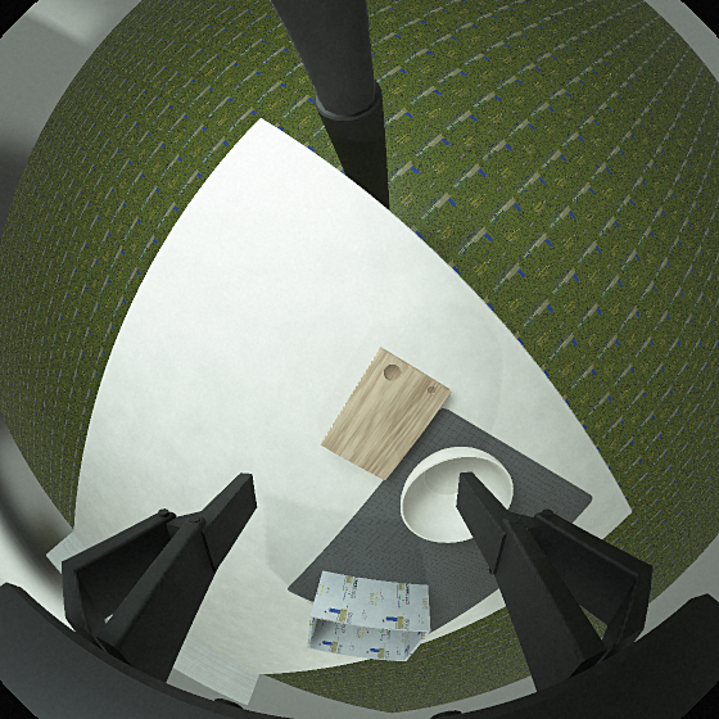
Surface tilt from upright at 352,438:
90°
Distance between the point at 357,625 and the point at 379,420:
20.4 in
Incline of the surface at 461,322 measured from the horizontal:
0°
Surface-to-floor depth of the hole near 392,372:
0.3 in
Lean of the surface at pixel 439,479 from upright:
90°
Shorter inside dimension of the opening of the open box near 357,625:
6.3 in
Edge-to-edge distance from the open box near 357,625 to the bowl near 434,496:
8.1 in
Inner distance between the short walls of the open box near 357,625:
7.7 in
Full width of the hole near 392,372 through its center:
0.8 in
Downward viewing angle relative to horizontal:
76°
